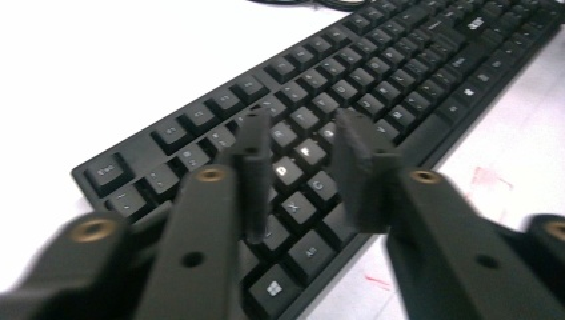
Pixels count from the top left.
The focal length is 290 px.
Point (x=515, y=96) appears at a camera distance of 23.4 cm.
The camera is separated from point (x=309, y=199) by 15.2 cm.
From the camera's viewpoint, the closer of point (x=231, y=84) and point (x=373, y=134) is point (x=373, y=134).
